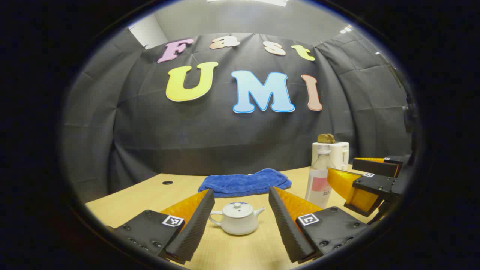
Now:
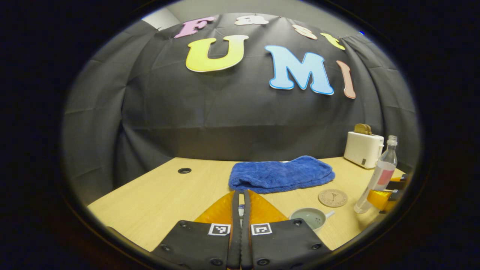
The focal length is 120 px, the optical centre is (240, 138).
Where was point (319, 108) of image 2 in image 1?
[281, 125]
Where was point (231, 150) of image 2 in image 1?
[206, 167]
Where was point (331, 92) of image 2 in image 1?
[292, 109]
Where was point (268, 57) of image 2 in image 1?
[234, 83]
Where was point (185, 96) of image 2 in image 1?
[167, 122]
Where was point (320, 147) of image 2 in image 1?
[286, 159]
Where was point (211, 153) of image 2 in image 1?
[189, 170]
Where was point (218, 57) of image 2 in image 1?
[191, 87]
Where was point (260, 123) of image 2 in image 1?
[227, 143]
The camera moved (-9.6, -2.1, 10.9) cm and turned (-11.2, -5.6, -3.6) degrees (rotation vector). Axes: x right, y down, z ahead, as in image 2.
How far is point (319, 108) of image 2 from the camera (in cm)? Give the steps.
Match in image 1: (281, 125)
Lens distortion: too large to triangulate
Depth by eye ≈ 50.1 cm
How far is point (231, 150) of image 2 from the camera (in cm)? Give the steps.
Match in image 1: (206, 167)
Lens distortion: too large to triangulate
Depth by eye ≈ 56.7 cm
